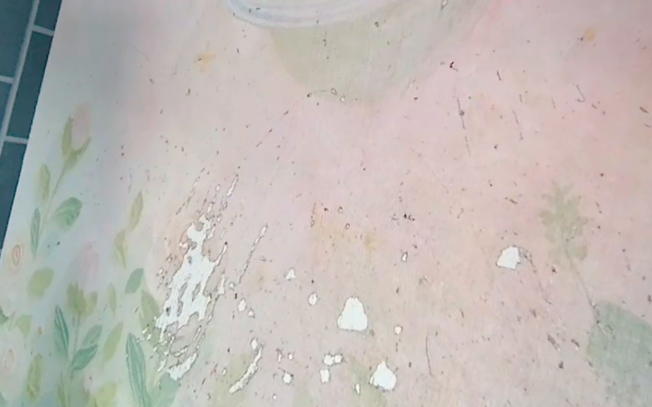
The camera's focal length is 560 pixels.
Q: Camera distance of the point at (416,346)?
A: Around 30.1 centimeters
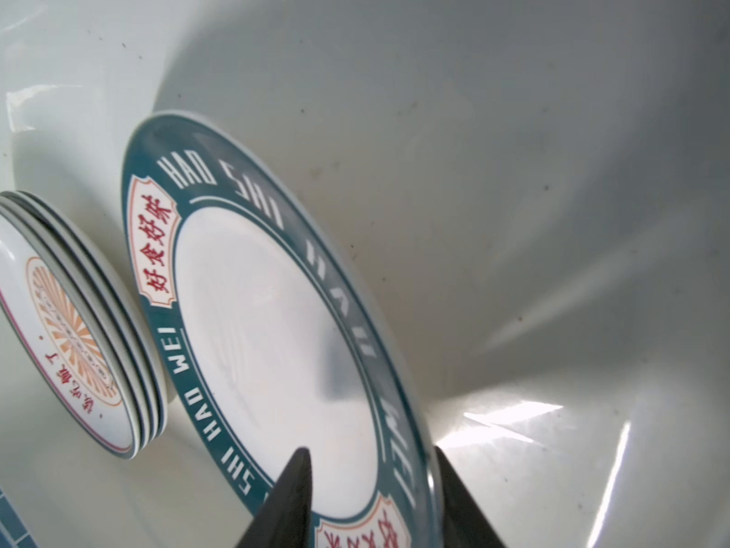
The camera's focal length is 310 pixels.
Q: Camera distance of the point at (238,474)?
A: Around 15.6 centimeters
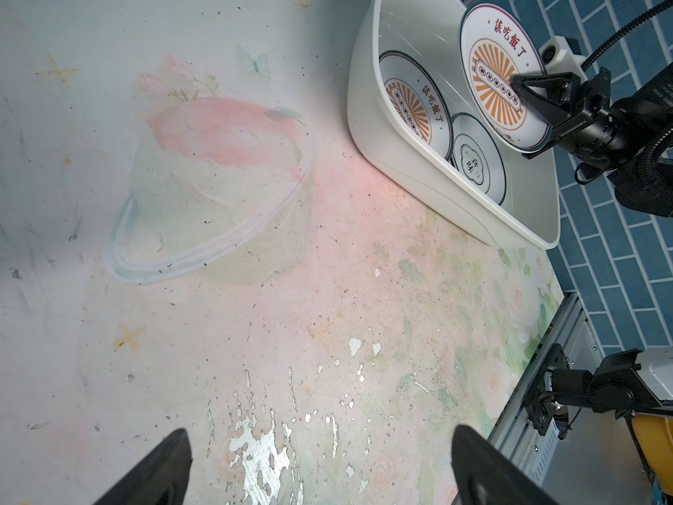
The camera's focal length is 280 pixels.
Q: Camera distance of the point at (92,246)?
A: Around 21.7 centimeters
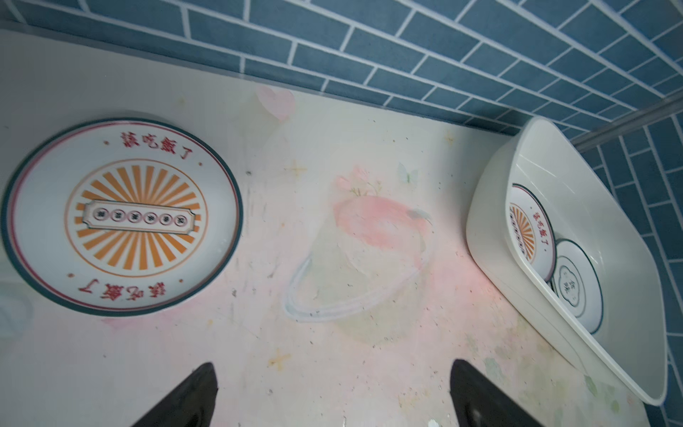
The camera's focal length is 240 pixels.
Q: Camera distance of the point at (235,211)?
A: Around 27.5 centimeters
